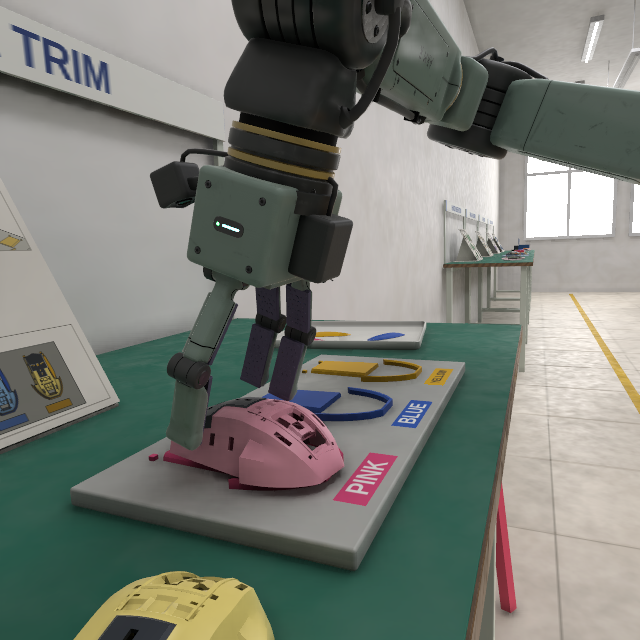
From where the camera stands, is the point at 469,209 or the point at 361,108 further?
the point at 469,209

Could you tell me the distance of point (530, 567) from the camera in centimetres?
146.3

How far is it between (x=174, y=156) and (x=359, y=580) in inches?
35.75

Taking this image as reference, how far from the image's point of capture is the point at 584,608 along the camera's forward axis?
1.293 m

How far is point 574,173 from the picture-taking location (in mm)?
8599

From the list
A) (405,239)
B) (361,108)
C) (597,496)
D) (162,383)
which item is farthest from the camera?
(405,239)

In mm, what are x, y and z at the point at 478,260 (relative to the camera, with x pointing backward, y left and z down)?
(-4007, -1279, -480)

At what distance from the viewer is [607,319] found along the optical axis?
5.793 m

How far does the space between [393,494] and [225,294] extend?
154 millimetres

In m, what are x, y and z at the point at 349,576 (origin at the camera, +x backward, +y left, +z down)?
(-0.235, -0.014, 0.121)

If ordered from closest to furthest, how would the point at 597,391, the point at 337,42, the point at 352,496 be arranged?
1. the point at 337,42
2. the point at 352,496
3. the point at 597,391

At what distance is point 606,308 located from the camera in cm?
668.5

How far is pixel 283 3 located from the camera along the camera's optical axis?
0.236 m

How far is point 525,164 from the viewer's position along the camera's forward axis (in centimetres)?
885.4

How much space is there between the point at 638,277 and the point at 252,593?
9937 mm

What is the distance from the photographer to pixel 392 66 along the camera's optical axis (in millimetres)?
314

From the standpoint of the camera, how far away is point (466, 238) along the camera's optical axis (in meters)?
4.093

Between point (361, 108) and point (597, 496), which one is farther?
point (597, 496)

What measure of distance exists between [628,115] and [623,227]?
951.3cm

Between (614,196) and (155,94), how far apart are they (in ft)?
30.616

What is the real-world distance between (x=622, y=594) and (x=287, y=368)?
57.59 inches

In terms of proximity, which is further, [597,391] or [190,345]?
[597,391]

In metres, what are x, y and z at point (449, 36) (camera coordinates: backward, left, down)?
(-0.399, -0.104, -0.228)
